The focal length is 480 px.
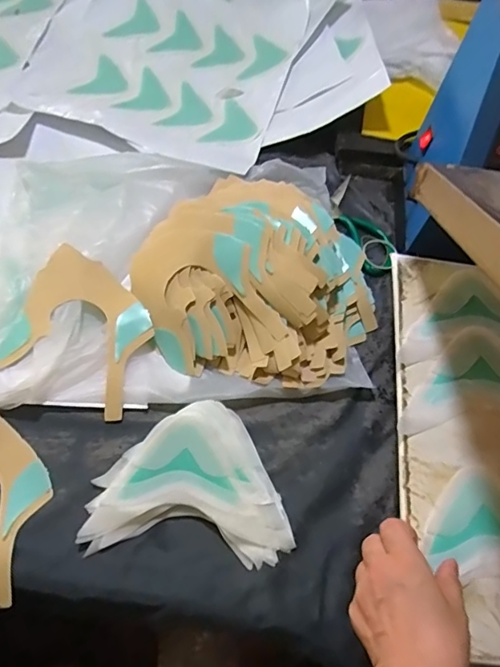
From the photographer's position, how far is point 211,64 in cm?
80.3

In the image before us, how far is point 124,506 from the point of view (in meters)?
0.501

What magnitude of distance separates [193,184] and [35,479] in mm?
430

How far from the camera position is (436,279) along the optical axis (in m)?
0.530

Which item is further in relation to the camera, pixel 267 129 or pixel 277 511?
pixel 267 129

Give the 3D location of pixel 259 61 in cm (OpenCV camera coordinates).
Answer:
(1.5, -45.2, 79.7)

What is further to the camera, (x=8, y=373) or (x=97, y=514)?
(x=8, y=373)

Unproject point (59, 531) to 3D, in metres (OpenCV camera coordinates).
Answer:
(-0.197, 0.205, 0.497)

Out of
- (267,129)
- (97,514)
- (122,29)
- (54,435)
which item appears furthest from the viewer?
(122,29)

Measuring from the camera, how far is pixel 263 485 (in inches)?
20.26

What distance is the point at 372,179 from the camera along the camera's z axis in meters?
0.747

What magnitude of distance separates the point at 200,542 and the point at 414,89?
2.477 feet

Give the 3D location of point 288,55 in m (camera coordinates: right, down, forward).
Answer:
(0.063, -0.456, 0.788)

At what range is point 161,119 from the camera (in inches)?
29.60

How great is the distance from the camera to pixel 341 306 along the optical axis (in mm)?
619

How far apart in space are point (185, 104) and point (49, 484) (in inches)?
23.64

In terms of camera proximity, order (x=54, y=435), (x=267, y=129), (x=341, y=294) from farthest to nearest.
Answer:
(x=267, y=129) → (x=341, y=294) → (x=54, y=435)

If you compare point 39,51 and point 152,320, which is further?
point 39,51

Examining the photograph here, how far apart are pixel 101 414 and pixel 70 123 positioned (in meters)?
0.441

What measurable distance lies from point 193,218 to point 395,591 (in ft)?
1.456

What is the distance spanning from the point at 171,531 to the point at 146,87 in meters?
0.675

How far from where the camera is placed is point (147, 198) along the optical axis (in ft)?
2.169

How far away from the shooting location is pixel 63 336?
1.840ft
